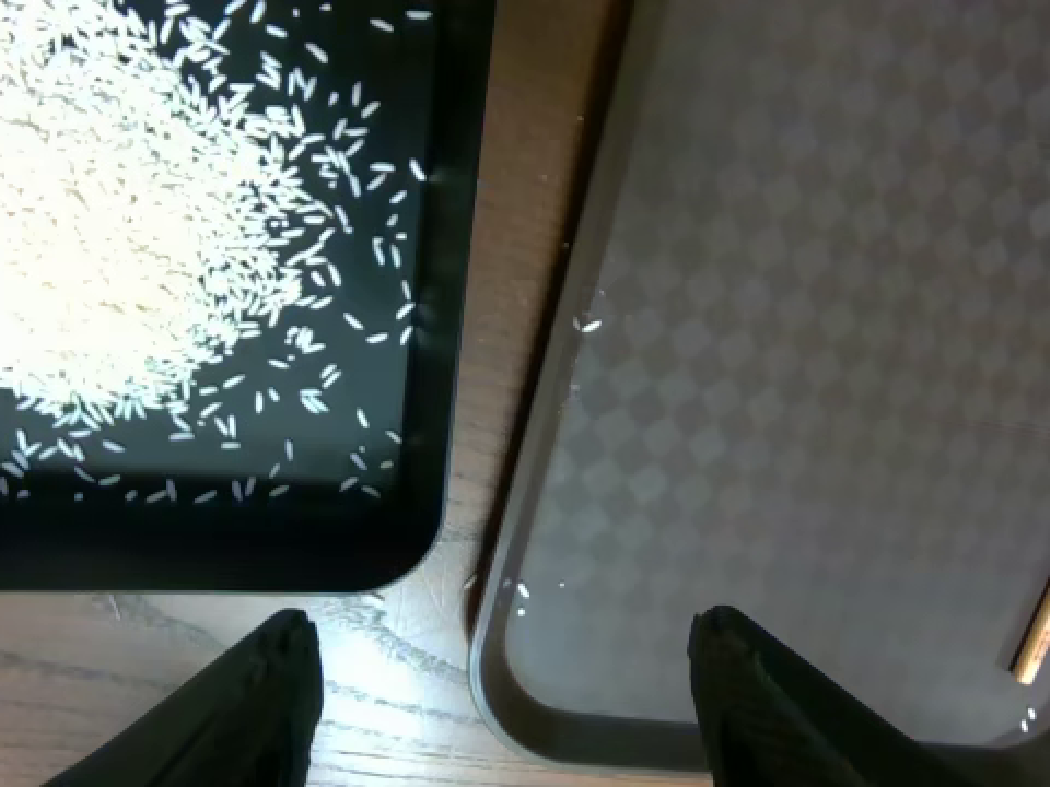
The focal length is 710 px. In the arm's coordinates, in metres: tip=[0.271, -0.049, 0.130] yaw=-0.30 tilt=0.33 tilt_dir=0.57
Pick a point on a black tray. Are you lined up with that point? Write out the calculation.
Black tray: at (123, 547)
Where the gripper would land: (404, 414)
Offset right in the image ~ -0.083 m
Offset up in the image ~ -0.034 m
Image right, in the arm's axes = (cos(yaw), sin(yaw)) = (cos(-0.30), sin(-0.30)) = (0.955, -0.296)
Image up, in the arm's axes = (-sin(yaw), cos(yaw)) = (0.296, 0.955)
Move = offset right * image right + offset up * image up = -0.083 * (0.955, -0.296) + (-0.034) * (0.296, 0.955) = (-0.089, -0.008) m
New position = tip + move = (0.271, -0.049) + (-0.089, -0.008) = (0.182, -0.057) m
Distance to move = sqrt((-0.089)**2 + (-0.008)**2) = 0.089 m
Lined up (within 0.02 m)? 0.089 >= 0.02, so no
